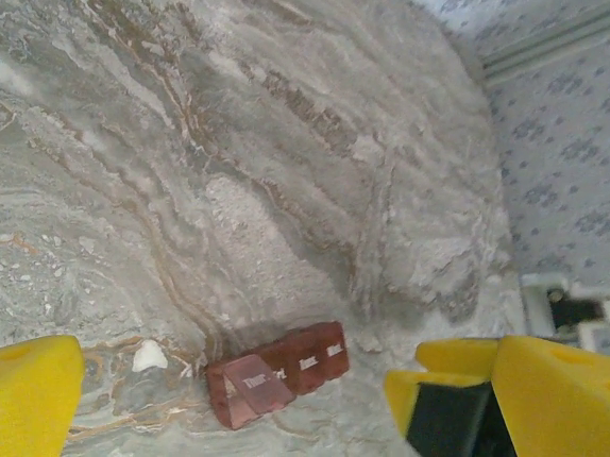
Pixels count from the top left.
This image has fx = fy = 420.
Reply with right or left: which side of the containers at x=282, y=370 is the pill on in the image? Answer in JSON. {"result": "left"}
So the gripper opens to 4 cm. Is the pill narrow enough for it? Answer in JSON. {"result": true}
